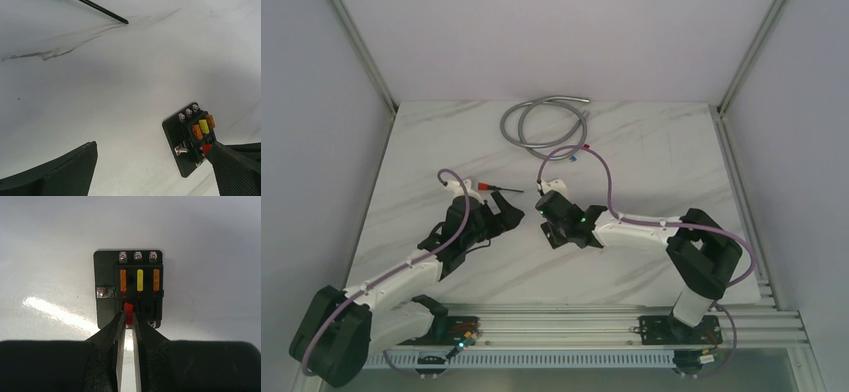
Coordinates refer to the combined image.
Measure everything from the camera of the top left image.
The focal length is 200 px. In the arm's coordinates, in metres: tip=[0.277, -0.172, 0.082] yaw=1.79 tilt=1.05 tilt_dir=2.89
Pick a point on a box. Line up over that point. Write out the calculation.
Box: pixel (192, 137)
Where the gripper would land: (103, 138)
Error right in the picture: about 0.111 m
Error up in the picture: about -0.003 m
Picture right, in the arm's axes = (cos(yaw), sin(yaw)) = (cos(1.79), sin(1.79)) = (-0.217, 0.976)
Picture up, in the arm's axes = (-sin(yaw), cos(yaw)) = (-0.976, -0.217)
Move = error right * picture right + error up * picture up = 0.111 * (-0.217, 0.976) + (-0.003) * (-0.976, -0.217) = (-0.021, 0.109) m
Goal = tip + move = (0.277, -0.172) + (-0.021, 0.109) = (0.256, -0.063) m
Length of the move = sqrt((-0.021)^2 + 0.109^2) = 0.111 m
Lined up to begin with (within 0.02 m)? 0.111 >= 0.02, so no
